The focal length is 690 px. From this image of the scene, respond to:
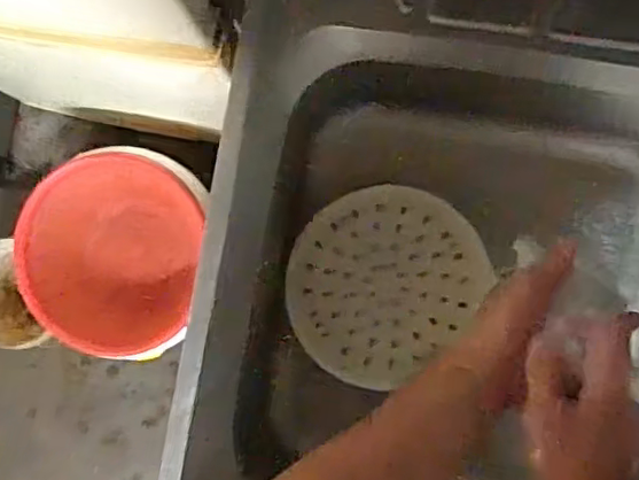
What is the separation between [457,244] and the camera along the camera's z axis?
789mm

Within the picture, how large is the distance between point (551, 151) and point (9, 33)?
936 mm

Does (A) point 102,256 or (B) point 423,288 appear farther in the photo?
(A) point 102,256

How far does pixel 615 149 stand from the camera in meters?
0.738

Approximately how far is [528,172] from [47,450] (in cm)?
119.8

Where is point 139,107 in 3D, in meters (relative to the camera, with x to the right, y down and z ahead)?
(-0.384, -0.283, 1.442)

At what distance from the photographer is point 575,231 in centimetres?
77.5

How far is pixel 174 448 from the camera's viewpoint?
59.9 cm

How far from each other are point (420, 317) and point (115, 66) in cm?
90.1

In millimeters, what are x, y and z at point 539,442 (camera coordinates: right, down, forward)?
(140, 129, 448)

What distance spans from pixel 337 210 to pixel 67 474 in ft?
3.457

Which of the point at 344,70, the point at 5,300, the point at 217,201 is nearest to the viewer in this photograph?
the point at 217,201

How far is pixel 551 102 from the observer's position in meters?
0.738

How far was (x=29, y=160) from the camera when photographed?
1490 millimetres

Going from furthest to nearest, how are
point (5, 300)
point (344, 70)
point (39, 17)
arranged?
point (5, 300), point (39, 17), point (344, 70)

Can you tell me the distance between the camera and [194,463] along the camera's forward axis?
60.1cm

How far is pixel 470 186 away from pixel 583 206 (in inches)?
4.74

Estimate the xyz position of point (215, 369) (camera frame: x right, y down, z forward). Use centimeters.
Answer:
(-9.3, 11.5, 61.0)

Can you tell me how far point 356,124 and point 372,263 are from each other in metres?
0.157

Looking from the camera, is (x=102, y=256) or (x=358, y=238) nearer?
(x=358, y=238)

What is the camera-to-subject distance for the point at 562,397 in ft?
1.504

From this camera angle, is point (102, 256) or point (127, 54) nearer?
point (102, 256)

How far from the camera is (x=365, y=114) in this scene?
29.89 inches
